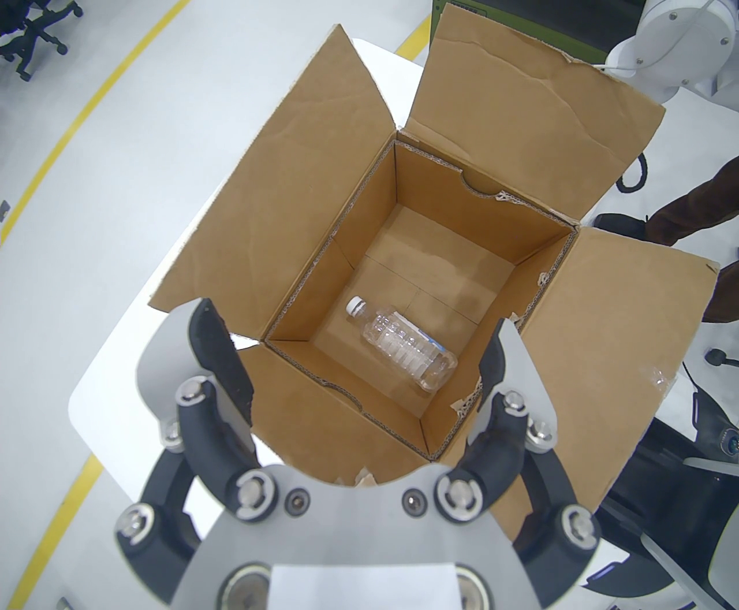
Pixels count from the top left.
**Point (543, 94) or point (82, 130): which one is farther away from the camera? Reply in plain English.**
Given point (543, 94) and point (82, 130), the farther one from the lens is point (82, 130).

**How far back from the lens is point (298, 302)? Reply in plain English.**
Seen from the camera, point (298, 302) lies at a depth of 34.7 centimeters.

**From where the camera is, is point (450, 136) the more distant one compared to point (60, 271)?**
nope

**From where this photo was taken, how far away is point (559, 304)? Reply in plain English.**
The distance between the lens and point (559, 304) is 26.9 centimeters.

**Along the viewing direction, how far away is point (310, 205)? Reply in plain English.**
Point (310, 205) has a depth from the camera of 29.4 centimeters.

**If you stretched a string from point (82, 130) straight to point (60, 271), how long would it be? Reply in plain English.**
From point (82, 130) to point (60, 271) it is 85.2 centimeters.

